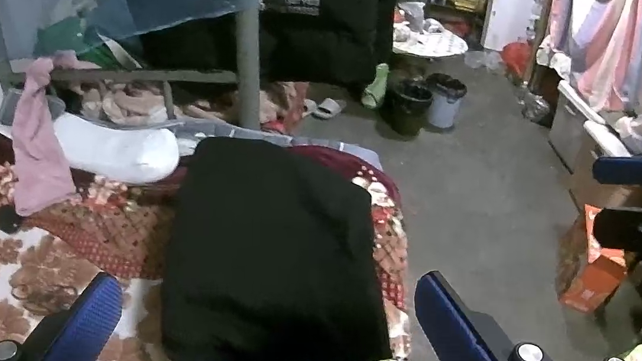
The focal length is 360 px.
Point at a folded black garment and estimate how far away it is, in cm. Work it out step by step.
Pixel: (269, 253)
Edges: (161, 272), (374, 248)
Apparent span = sqrt((374 - 161)^2 + (272 - 248)^2) = 214 px
Actual span ≈ 27.2 cm
Depth = focal length * actual span / apparent span = 360 * 27.2 / 214 = 45.8 cm
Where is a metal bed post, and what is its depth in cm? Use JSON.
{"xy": [247, 21], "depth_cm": 73.0}
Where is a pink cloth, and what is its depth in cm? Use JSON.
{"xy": [40, 140], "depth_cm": 84.0}
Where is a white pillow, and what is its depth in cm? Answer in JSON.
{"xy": [118, 145], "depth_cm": 83.8}
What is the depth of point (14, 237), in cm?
69.4
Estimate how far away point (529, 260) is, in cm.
131.6
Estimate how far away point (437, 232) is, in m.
1.492
